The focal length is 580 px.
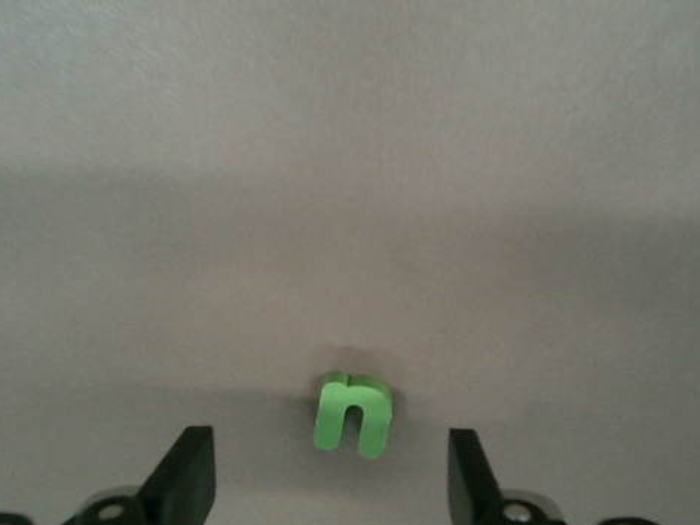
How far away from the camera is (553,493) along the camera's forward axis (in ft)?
0.620

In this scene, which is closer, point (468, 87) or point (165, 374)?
point (468, 87)

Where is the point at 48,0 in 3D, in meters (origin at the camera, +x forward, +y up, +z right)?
(0.163, 0.074, -0.085)

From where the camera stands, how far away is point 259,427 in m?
0.188

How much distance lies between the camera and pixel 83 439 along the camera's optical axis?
191 millimetres

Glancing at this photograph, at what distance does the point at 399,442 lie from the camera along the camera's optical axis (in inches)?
7.37

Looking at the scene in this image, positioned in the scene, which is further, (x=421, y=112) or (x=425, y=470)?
(x=425, y=470)

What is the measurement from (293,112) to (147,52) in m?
0.045

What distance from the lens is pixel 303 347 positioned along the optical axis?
18.2cm

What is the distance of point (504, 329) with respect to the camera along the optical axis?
0.583ft

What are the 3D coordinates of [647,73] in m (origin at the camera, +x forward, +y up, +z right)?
(0.160, 0.054, 0.085)

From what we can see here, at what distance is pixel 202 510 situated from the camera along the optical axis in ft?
0.490

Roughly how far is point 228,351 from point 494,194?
0.095m

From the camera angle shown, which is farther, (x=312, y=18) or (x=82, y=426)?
(x=82, y=426)

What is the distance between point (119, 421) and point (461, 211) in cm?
12.9

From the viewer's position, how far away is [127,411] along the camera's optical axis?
7.43 inches

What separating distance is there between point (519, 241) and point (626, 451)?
0.079m

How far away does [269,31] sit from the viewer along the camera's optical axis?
0.162 metres

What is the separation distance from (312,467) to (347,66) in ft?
0.416

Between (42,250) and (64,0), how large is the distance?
73mm

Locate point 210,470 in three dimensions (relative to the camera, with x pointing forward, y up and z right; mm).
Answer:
(155, -56, -37)
